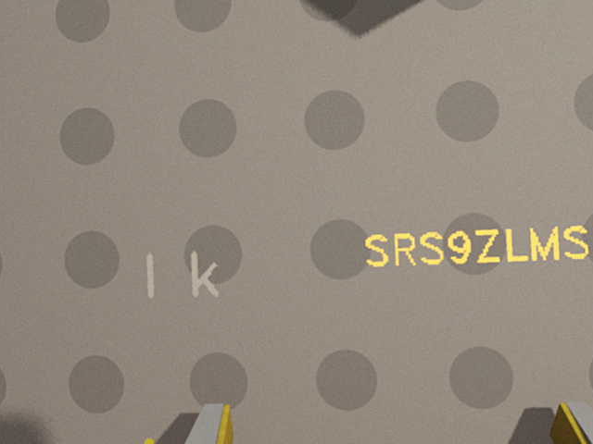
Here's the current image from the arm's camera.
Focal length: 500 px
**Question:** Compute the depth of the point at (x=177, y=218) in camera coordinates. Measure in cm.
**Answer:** I'd say 12.3 cm.

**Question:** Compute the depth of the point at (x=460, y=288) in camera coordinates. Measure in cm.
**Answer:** I'd say 11.6 cm.

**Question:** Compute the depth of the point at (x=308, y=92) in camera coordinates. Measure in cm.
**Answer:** I'd say 12.0 cm.

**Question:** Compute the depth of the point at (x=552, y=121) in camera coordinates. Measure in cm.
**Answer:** I'd say 11.4 cm.

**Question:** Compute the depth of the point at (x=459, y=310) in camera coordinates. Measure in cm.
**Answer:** I'd say 11.6 cm.

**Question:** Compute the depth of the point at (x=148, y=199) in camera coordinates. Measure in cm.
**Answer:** I'd say 12.4 cm.

